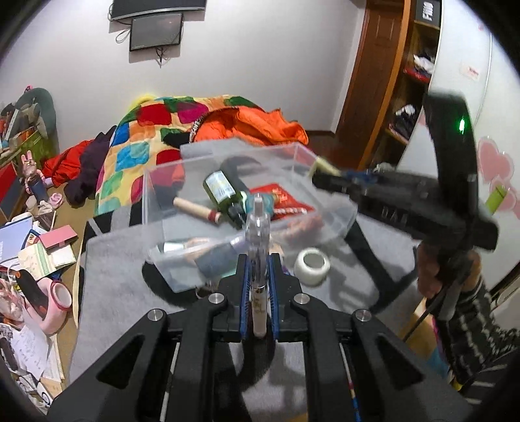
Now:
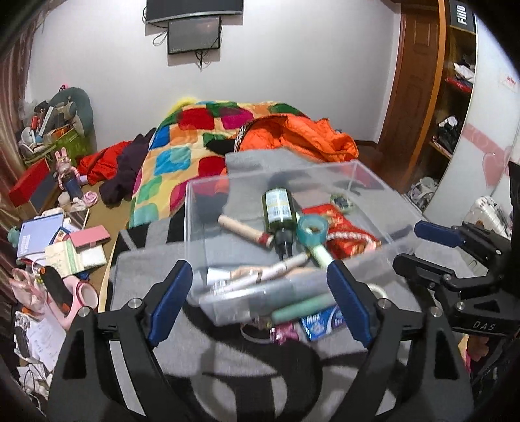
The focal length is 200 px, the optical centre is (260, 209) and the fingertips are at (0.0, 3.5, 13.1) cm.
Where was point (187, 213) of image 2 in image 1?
[145, 197]
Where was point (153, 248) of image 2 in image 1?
[117, 231]
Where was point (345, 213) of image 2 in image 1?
[290, 190]
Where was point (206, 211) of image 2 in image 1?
[162, 195]
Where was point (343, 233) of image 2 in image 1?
[288, 208]
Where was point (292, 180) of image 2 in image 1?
[241, 165]
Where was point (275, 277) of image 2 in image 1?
[219, 242]
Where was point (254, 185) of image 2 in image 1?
[206, 172]
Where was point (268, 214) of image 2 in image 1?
[215, 194]
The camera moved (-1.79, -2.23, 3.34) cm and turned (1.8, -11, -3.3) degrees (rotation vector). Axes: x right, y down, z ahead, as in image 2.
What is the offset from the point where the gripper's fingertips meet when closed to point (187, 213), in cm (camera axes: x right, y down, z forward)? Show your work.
Match in image 1: (145, 197)
Lens distortion: too large to triangulate
Depth ~ 19.1 cm
Right of the camera ~ -7.3 cm
Down from the camera ~ 0.4 cm
From the fingertips = (right, down, depth) - fingertips = (-7.3, 0.4, 19.1) - (0.0, 3.5, 13.1) = (-7.3, -3.1, 6.0) cm
Between the fingers? no
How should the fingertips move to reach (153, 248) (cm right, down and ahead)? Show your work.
Match in image 1: (117, 231)
Lens distortion: too large to triangulate
Depth ~ 23.3 cm
Right of the camera ~ -14.1 cm
Down from the camera ~ 5.2 cm
From the fingertips = (right, down, depth) - fingertips = (-14.1, 5.2, 23.3) - (0.0, 3.5, 13.1) = (-14.1, 1.7, 10.2) cm
Between the fingers? no
